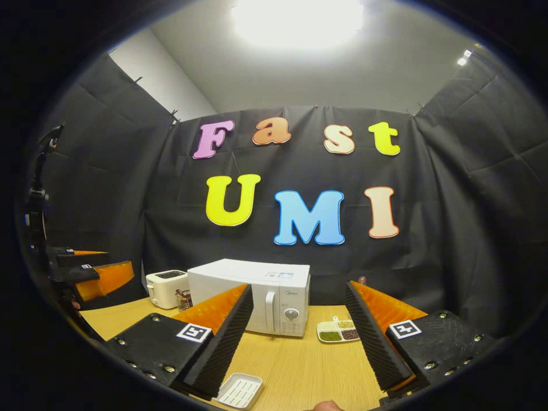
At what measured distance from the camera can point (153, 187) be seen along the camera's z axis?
1050 mm

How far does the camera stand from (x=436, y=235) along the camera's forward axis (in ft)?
2.091

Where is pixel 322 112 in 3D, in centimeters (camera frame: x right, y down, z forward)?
(28.8, -68.0, 99.7)

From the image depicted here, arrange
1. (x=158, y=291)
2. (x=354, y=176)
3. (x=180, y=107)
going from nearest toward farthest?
(x=158, y=291)
(x=354, y=176)
(x=180, y=107)

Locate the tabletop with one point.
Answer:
(299, 371)

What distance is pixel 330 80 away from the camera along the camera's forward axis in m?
1.664

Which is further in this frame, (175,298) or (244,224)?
(244,224)

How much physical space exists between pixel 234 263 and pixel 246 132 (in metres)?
0.854

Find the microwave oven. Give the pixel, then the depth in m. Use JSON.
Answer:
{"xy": [260, 297], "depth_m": 0.475}

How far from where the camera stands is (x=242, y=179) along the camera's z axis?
96.1cm

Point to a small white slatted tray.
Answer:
(240, 391)

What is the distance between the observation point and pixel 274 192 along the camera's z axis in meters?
0.918

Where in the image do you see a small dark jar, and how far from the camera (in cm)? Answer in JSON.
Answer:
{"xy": [182, 298], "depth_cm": 54.3}

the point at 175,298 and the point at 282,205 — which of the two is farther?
the point at 282,205

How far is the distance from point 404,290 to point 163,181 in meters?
1.582

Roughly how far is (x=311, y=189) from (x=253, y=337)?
0.767m

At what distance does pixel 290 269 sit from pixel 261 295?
215mm

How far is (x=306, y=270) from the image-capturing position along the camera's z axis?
0.644 meters

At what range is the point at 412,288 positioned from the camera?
0.634 metres

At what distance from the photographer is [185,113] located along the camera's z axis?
1883 millimetres

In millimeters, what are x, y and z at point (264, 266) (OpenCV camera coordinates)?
(-45, 281, 709)
